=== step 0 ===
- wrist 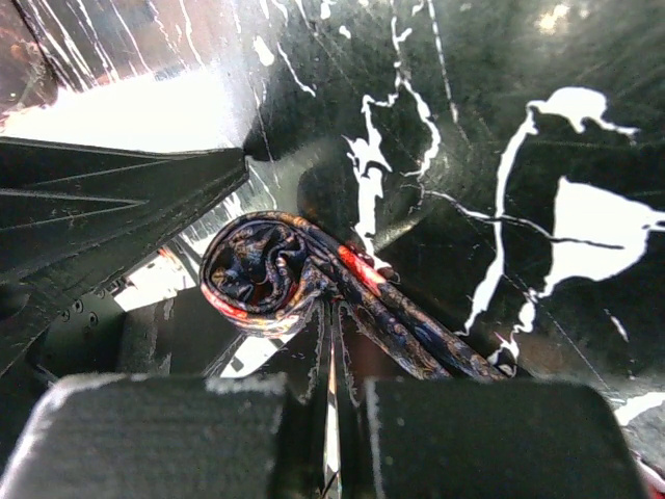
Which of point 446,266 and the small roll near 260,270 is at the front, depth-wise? point 446,266
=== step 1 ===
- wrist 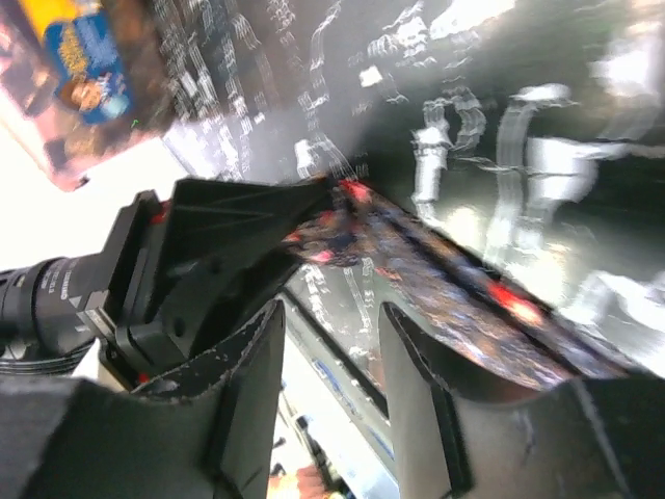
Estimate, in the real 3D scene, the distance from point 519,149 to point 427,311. roughly 10.2 cm
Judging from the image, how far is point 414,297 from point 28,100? roughly 37.5 cm
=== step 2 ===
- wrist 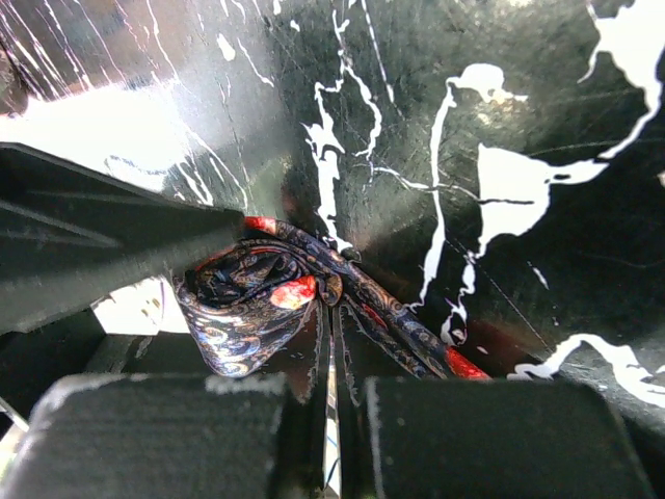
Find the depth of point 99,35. roughly 16.5 cm
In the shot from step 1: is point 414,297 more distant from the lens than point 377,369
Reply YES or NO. NO
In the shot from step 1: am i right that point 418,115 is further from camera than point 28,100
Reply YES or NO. NO
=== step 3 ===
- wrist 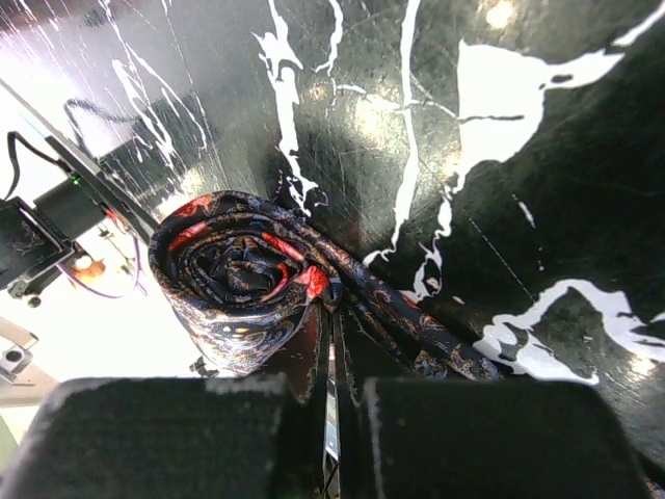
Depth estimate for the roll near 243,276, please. roughly 13.4 cm
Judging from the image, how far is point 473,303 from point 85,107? roughly 26.7 cm
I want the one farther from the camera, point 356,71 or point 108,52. point 108,52
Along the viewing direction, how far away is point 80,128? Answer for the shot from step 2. roughly 32.6 cm
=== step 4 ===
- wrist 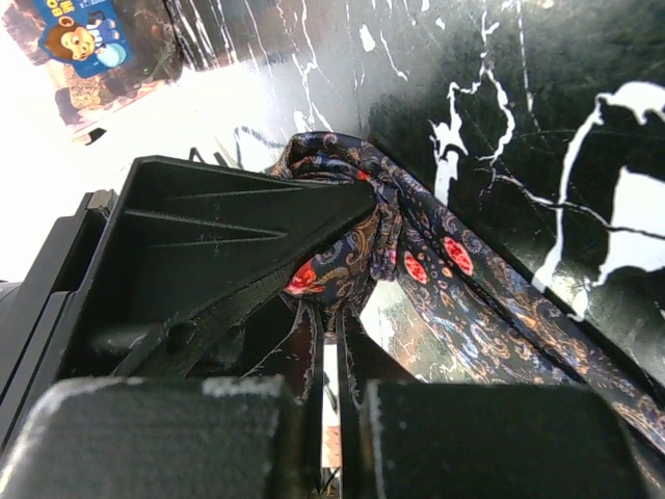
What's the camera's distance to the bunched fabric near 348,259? roughly 13.3 cm
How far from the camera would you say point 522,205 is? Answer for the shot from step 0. roughly 6.6 cm
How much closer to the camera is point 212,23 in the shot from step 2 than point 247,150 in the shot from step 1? 22.5 cm
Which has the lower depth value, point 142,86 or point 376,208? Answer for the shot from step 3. point 376,208
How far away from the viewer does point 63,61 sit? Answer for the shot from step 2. roughly 23.3 cm
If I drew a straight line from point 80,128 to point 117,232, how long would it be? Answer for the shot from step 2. roughly 27.1 cm
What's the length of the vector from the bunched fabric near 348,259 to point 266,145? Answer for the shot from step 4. roughly 18.0 cm
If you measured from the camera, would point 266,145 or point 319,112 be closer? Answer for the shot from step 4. point 319,112
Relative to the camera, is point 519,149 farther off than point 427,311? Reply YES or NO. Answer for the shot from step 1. NO
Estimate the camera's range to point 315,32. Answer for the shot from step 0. roughly 7.9 cm
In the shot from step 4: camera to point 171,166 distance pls roughly 13.4 cm
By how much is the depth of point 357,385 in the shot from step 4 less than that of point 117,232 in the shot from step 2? 4.4 cm
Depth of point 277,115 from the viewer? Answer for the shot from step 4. roughly 22.4 cm
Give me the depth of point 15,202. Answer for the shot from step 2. roughly 11.8 cm
